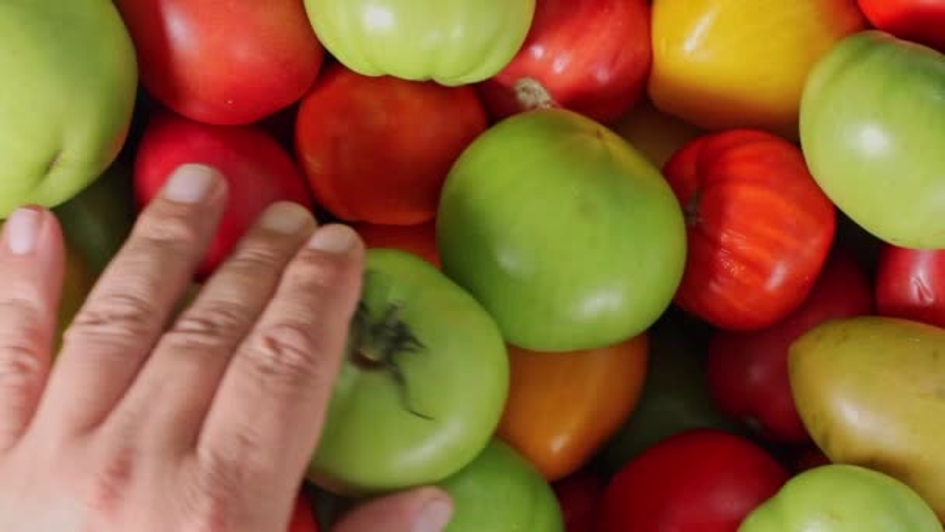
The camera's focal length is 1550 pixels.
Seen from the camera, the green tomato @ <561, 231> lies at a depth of 46 centimeters.
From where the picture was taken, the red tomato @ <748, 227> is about 50 centimeters away.
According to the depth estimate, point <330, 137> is 50 centimeters from the camera.
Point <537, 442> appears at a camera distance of 51 centimeters.
